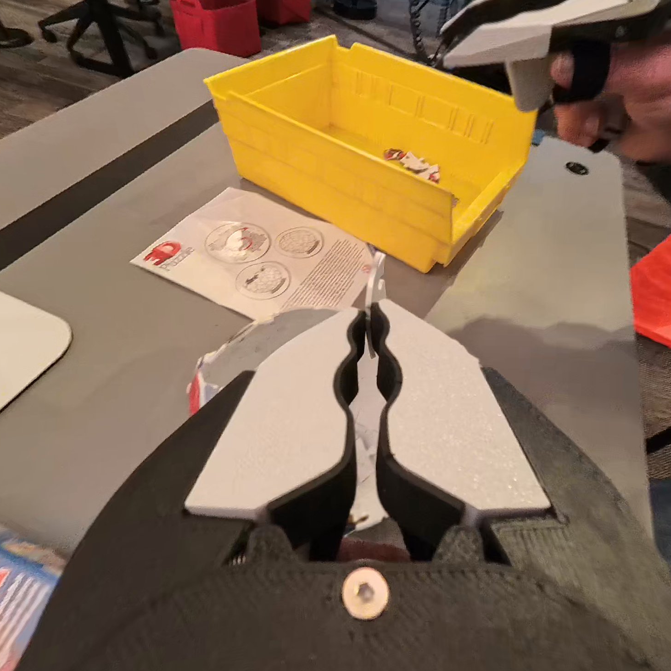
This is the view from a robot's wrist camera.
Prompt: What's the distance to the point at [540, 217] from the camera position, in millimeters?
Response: 441 millimeters

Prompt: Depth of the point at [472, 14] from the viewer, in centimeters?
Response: 24.5 centimeters

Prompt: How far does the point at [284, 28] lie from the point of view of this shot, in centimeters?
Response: 282.3 centimeters

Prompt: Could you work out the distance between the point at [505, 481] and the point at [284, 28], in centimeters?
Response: 362.7 centimeters

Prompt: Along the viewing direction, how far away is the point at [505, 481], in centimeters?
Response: 6.5 centimeters

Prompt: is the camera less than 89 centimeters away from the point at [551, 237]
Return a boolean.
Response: True

